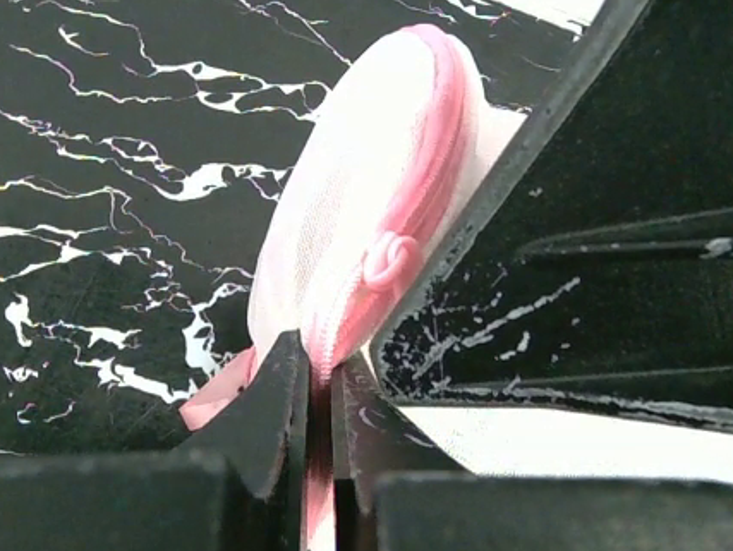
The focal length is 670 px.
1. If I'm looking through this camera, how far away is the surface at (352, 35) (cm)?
37.3
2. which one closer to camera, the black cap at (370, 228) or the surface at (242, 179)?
black cap not visible
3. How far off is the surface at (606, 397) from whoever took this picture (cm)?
9.5
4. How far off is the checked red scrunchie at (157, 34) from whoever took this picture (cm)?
not in this picture
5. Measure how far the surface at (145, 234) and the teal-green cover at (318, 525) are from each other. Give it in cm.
not in view
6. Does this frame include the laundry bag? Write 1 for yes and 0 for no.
1
